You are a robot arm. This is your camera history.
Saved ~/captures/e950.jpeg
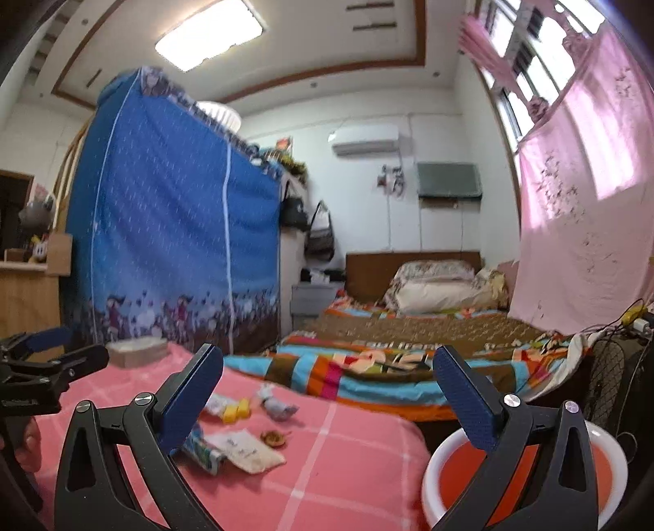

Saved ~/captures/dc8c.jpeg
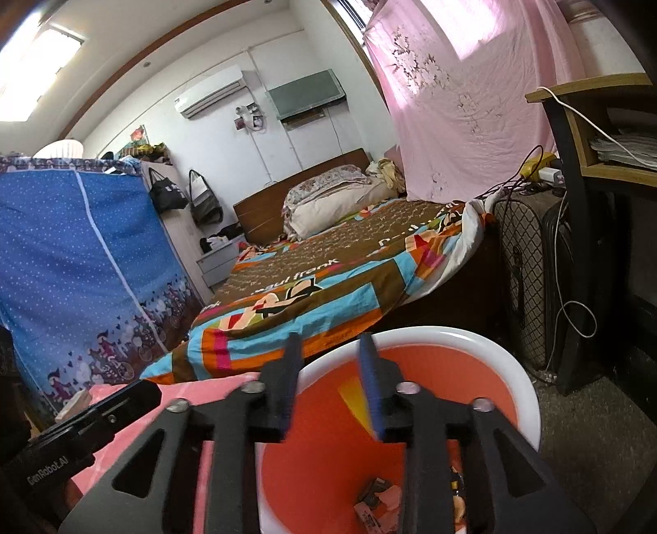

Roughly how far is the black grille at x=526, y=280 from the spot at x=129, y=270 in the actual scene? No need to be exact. 1764 mm.
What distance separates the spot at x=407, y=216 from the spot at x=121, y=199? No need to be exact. 1800 mm.
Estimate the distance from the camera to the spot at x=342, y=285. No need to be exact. 620 mm.
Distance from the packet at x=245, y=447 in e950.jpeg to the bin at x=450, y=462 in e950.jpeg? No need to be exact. 242 mm.
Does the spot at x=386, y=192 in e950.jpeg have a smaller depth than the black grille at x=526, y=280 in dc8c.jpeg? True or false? False.
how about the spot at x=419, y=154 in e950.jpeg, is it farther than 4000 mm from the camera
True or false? False.
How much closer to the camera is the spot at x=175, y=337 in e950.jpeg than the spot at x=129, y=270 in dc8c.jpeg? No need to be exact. 197 mm.
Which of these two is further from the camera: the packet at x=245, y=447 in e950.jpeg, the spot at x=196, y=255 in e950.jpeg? The spot at x=196, y=255 in e950.jpeg.
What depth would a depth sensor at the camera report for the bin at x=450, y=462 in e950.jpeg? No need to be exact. 215 mm.
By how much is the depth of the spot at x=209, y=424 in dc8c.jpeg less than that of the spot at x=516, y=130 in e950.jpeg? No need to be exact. 1233 mm.
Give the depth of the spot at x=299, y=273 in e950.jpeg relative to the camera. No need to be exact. 2589 mm.
